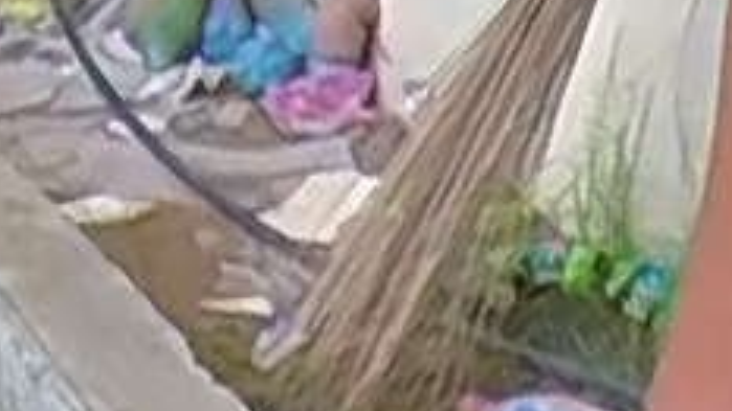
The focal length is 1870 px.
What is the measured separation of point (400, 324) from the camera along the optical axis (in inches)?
72.54

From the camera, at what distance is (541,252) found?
206.3 cm

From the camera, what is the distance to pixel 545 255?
2.064 m

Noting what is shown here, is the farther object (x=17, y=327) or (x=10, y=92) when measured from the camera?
(x=10, y=92)

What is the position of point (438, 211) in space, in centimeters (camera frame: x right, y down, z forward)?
(7.2, 0.6, 187.1)

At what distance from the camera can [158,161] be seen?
236.7 centimetres

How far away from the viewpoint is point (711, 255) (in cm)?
31.7

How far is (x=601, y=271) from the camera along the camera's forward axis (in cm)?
206.9

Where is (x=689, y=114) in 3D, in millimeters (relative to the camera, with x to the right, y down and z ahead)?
(352, -99, 2017)

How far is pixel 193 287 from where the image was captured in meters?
2.078

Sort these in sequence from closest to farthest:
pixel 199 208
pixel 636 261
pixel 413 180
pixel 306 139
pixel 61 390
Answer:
pixel 61 390 < pixel 413 180 < pixel 636 261 < pixel 199 208 < pixel 306 139

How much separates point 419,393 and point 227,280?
38.8 centimetres

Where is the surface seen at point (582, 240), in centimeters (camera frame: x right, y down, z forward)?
(24.2, 3.9, 208.0)

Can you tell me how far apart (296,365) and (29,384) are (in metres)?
0.348

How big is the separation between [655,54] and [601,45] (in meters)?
0.071

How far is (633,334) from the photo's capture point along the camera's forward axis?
1.986 m

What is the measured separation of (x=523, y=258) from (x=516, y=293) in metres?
0.119

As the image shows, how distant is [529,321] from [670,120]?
0.951 feet

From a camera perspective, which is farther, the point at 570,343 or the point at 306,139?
the point at 306,139

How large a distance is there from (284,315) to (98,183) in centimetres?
39.4

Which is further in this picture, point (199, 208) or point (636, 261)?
point (199, 208)

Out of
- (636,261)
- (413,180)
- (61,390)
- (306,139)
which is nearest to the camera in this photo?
(61,390)

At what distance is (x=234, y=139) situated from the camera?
2.549m
